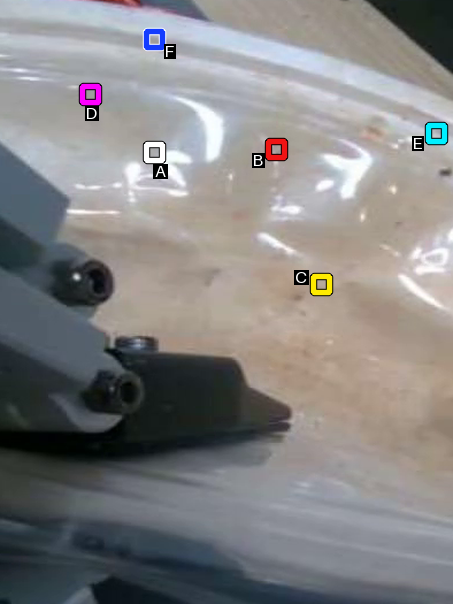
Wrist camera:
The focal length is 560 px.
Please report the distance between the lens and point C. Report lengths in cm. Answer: 17.1 centimeters
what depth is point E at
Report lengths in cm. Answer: 16.2 centimeters
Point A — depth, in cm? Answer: 15.9 centimeters
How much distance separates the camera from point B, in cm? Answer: 16.2 centimeters
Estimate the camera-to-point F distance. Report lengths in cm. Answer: 15.1 centimeters
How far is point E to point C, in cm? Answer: 4.8 centimeters
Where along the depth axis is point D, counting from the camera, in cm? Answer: 15.0 centimeters
